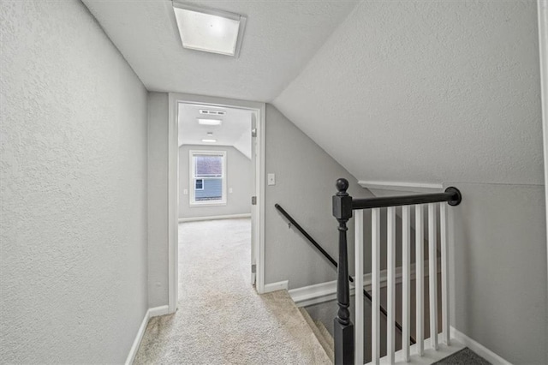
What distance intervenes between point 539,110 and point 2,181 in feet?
6.04

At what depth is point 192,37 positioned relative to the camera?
1.18 meters

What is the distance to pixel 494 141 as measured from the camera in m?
1.13

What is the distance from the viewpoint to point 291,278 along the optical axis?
2.29 m

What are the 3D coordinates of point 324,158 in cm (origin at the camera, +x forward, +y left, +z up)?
(243, -56, 27)

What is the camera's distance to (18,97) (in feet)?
2.03

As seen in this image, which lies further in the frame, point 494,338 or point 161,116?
point 161,116

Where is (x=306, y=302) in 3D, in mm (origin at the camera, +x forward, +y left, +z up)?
(2305, -347, -1258)

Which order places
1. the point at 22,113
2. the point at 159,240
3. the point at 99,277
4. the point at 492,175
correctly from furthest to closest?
the point at 159,240
the point at 492,175
the point at 99,277
the point at 22,113

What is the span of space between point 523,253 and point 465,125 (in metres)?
0.84

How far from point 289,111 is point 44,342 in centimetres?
204

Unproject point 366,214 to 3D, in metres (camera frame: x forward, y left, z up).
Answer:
(2.66, -1.13, -0.39)

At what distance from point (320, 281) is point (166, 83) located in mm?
2403

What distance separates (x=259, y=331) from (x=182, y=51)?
6.64 ft

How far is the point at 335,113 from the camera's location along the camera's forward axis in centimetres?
171

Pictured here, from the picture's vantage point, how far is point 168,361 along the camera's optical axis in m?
1.45

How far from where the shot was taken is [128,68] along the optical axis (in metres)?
1.42

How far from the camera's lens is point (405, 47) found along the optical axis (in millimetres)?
1003

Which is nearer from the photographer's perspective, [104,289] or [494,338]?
[104,289]

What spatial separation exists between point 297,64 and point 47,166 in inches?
52.9

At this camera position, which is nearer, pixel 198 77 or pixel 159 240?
pixel 198 77

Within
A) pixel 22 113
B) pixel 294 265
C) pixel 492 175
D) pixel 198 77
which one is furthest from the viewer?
pixel 294 265

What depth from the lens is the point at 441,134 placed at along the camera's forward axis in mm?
1295
